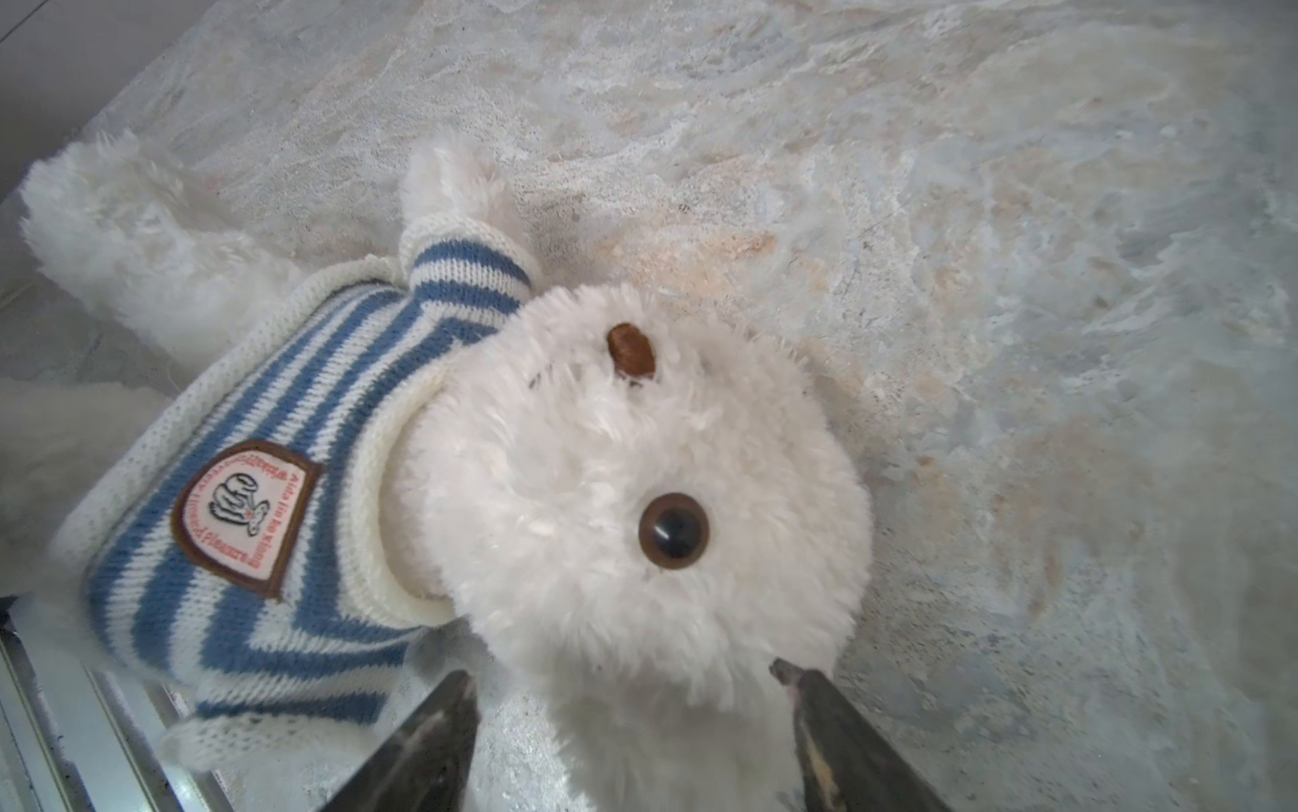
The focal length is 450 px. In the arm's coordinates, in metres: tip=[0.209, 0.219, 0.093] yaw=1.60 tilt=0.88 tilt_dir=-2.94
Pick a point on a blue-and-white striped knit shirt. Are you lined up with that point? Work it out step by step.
Blue-and-white striped knit shirt: at (295, 658)
Where the gripper would land if lowered straight down: (627, 694)
Offset right in the picture ≈ -0.090 m
Offset up in the picture ≈ 0.008 m
Picture right, in the arm's axes = (cos(yaw), sin(yaw)) = (cos(1.60), sin(1.60)) = (-0.029, 1.000)
Picture up, in the arm's axes = (-sin(yaw), cos(yaw)) = (-1.000, -0.029)
Move = offset right · picture right + offset up · picture up = -0.090 · (-0.029, 1.000) + 0.008 · (-1.000, -0.029) = (-0.005, -0.090) m
New position = tip + move = (0.209, 0.219) + (-0.005, -0.090) = (0.204, 0.129) m
Distance to move = √((-0.005)² + (-0.090)²) = 0.090 m
Lined up (within 0.02 m)? 0.090 ≥ 0.02, so no
